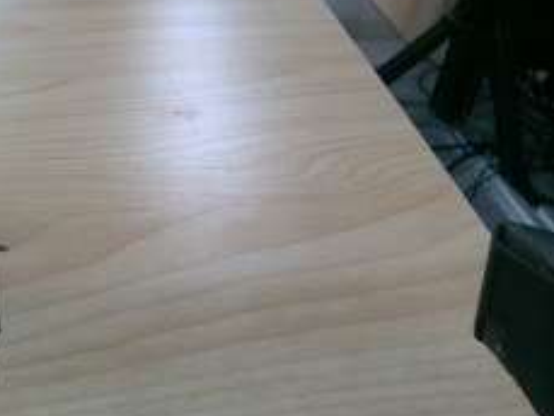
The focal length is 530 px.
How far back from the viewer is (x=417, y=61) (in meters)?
1.372

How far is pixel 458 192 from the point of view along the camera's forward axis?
202 millimetres

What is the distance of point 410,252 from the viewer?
17.6 cm

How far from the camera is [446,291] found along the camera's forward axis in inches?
6.53

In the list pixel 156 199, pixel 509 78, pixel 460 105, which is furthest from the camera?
pixel 460 105

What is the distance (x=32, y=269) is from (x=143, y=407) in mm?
59

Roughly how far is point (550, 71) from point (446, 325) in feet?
4.280

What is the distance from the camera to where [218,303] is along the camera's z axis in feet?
0.499

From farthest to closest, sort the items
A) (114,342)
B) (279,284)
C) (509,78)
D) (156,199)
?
(509,78) → (156,199) → (279,284) → (114,342)

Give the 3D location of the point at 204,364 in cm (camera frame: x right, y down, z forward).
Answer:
(-1.9, 4.1, 13.7)

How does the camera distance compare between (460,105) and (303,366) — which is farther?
(460,105)

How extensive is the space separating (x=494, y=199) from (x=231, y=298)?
3.798 ft

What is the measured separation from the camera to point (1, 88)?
0.750 feet

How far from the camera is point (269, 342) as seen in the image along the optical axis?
145 mm

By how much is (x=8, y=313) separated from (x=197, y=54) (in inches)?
6.77

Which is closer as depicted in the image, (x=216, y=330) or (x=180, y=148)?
(x=216, y=330)

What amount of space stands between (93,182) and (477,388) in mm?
137

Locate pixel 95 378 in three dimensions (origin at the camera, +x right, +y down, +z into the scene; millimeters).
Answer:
(-47, 44, 129)

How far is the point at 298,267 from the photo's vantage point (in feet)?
0.547

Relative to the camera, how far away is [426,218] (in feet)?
0.623

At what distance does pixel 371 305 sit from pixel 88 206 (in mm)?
98

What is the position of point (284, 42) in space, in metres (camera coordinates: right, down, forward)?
(0.003, -0.089, 0.286)

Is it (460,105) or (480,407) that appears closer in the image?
(480,407)
